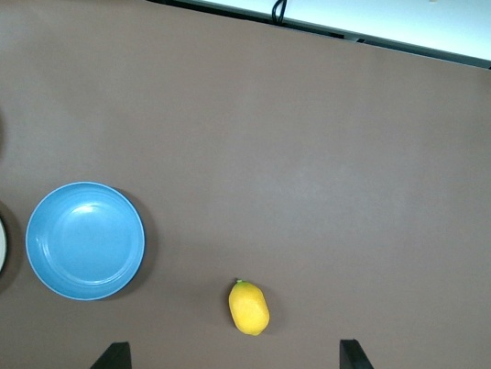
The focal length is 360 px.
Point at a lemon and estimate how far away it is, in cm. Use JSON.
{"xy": [249, 307], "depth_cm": 55.6}
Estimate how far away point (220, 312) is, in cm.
61.5
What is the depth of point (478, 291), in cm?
61.9
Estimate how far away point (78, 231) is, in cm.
60.3
